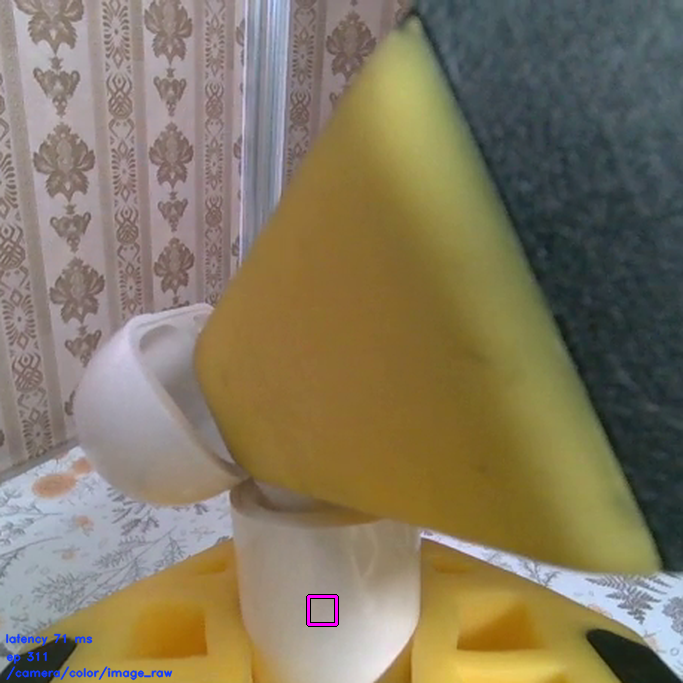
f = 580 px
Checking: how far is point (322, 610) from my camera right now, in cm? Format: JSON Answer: {"answer_cm": 5.9}
